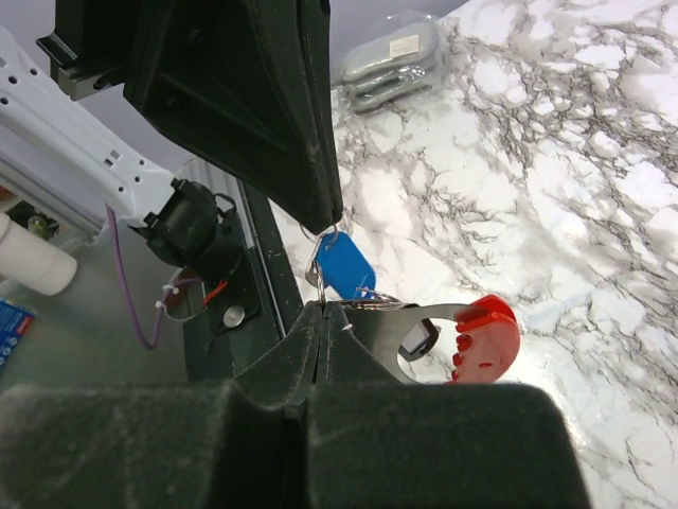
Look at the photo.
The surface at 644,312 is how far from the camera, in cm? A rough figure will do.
34 centimeters.

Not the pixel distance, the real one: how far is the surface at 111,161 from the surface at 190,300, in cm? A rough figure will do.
23 centimeters.

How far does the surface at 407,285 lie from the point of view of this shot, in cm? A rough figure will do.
44 centimeters.

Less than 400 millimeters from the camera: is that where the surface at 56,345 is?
Nope.

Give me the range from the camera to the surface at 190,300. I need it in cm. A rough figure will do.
56 centimeters.

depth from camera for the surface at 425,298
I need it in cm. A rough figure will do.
42 centimeters.

